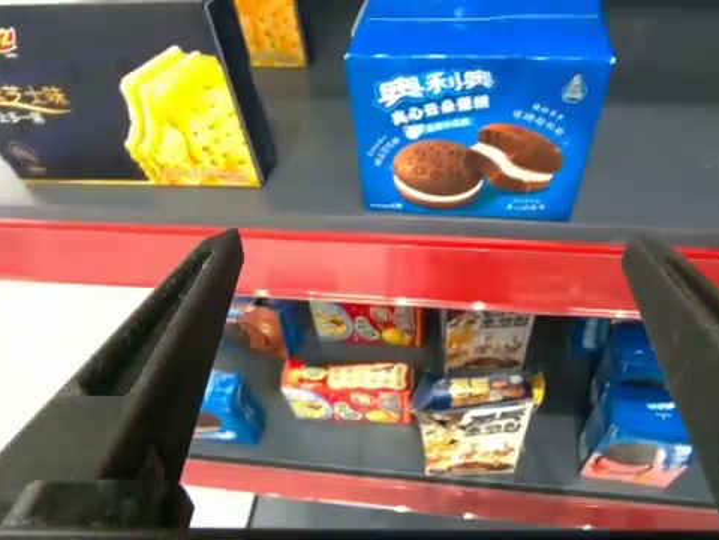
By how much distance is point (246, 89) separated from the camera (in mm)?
270

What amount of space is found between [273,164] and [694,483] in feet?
1.870

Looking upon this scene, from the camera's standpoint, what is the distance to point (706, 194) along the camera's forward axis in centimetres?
25.7

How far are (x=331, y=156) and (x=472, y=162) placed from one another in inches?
4.17

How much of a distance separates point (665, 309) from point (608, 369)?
0.493 m

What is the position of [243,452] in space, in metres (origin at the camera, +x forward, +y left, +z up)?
(0.612, 0.143, -0.225)

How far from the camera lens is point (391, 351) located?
0.672 meters

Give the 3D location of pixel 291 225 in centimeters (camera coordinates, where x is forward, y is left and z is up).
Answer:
(28.0, 3.8, 2.5)

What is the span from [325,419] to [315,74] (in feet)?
1.371

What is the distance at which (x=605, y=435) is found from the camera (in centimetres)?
47.4

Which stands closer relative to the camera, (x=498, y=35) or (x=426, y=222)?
(x=498, y=35)

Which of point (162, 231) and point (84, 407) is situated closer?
point (84, 407)

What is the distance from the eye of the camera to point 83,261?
307 millimetres

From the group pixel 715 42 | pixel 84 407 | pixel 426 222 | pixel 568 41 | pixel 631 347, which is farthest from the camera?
pixel 631 347

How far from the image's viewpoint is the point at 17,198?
12.36 inches

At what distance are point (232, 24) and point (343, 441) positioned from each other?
0.491 meters

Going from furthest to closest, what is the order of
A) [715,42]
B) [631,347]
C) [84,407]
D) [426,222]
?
[631,347] > [715,42] > [426,222] > [84,407]

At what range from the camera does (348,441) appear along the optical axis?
1.989ft

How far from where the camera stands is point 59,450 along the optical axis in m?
0.071

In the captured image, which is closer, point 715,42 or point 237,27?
point 237,27

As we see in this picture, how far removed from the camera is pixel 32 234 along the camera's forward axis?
303 millimetres

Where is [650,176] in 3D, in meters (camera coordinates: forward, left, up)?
(0.270, -0.168, 0.054)
